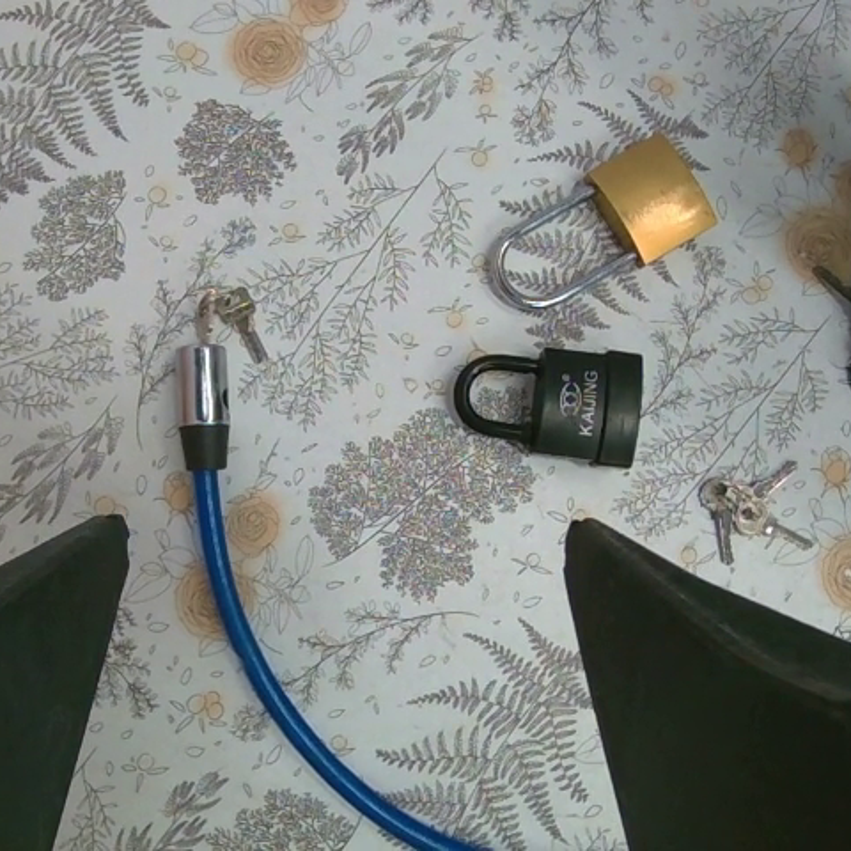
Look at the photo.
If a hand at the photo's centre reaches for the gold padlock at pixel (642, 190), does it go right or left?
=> right
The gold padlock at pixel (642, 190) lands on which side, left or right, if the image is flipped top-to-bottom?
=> right
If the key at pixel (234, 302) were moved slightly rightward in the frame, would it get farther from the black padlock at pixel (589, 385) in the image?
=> no
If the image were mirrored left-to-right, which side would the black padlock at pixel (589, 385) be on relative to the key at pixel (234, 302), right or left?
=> left
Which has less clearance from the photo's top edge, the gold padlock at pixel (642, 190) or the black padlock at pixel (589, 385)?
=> the gold padlock
